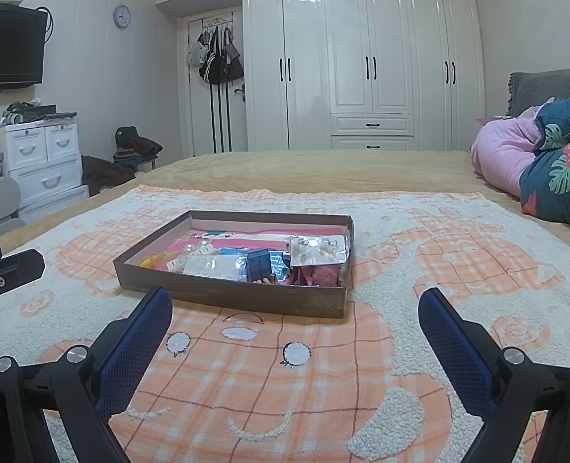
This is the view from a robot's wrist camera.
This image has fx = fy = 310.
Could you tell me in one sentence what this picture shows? A gripper faces a shallow tray of assorted items on a patterned bedspread, in a bedroom with tall white cupboards behind.
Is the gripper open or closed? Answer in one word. Open
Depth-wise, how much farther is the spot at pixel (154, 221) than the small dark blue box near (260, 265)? 25.1 cm
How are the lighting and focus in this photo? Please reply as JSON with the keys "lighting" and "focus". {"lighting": "bright and fairly even", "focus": "mostly sharp"}
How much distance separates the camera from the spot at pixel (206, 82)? 315.9 cm
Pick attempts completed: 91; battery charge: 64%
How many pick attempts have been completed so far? 91 pick attempts
